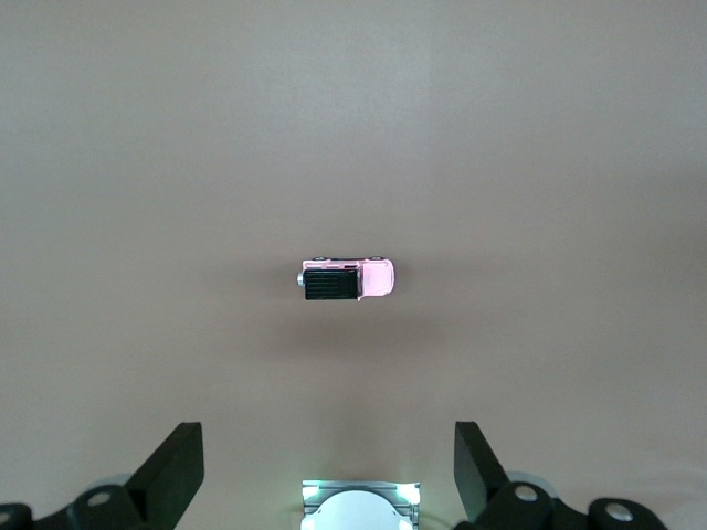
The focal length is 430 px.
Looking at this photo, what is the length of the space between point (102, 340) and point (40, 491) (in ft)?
1.042

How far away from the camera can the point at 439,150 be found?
0.572 meters

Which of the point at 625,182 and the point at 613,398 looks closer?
the point at 625,182

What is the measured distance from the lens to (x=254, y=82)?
55.3 centimetres

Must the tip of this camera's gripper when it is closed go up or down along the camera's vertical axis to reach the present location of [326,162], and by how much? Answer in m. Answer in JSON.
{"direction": "up", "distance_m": 0.207}

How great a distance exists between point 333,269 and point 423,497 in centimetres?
43.4

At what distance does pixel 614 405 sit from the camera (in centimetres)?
66.4

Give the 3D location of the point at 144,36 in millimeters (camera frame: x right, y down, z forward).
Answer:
(-272, -297, 541)

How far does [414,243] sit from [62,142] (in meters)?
0.501

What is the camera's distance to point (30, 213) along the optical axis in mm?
602

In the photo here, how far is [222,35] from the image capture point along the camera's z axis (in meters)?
0.540

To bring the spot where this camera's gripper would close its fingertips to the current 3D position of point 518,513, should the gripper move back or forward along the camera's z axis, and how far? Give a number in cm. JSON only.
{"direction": "back", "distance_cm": 6.7}

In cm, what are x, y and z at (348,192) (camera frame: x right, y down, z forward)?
(-1.2, -10.6, 58.8)

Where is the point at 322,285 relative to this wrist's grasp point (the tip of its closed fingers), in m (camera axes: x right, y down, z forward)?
(-0.036, -0.041, 0.408)

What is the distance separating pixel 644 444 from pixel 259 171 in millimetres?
732

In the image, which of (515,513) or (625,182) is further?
(625,182)

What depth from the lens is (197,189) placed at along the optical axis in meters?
0.590

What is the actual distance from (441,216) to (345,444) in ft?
1.289

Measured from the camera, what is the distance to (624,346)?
0.638 meters

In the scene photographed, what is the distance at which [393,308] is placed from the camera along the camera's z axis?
0.630m

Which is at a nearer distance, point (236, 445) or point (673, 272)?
point (673, 272)

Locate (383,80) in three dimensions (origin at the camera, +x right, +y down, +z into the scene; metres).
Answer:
(0.035, -0.245, 0.550)

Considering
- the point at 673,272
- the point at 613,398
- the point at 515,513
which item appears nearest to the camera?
the point at 515,513

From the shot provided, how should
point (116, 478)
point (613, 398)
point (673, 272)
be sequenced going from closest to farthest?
1. point (673, 272)
2. point (613, 398)
3. point (116, 478)

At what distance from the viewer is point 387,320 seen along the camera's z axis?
2.083 feet

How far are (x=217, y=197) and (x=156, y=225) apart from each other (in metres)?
0.099

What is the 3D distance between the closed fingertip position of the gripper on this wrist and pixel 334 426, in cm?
55.2
